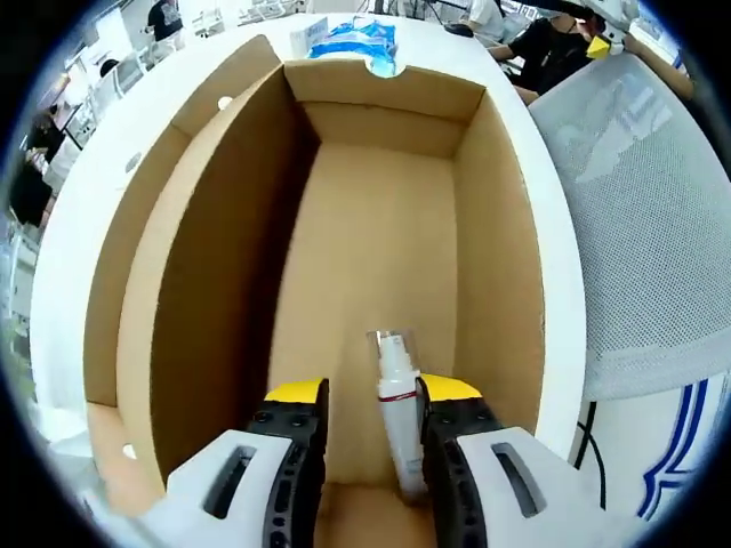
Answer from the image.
quick check: the upright bottle located at 398,411 or the box located at 377,230 closer to cam? Reply in plain English.
The upright bottle, by the look of it.

I'd like the distance from the camera to the spot at pixel 230,136. Give it in millimetres. Reply in plain English.
The depth is 97 millimeters.

I'd like the distance from the camera to the spot at pixel 548,242. Give it in millimetres. Reply in plain English.
Close to 196 millimeters.

is the spot at pixel 371,422 further away than 200 millimeters from cam
Return a boolean.
false

Based on this photo, what's the distance between the box located at 377,230 and the spot at pixel 230,136? Give it in millimetres. Reply in plain English.
About 121 millimeters apart.

Estimate depth: the spot at pixel 355,223. Give it in millimetres. Reply in plain English.
The depth is 180 millimeters.

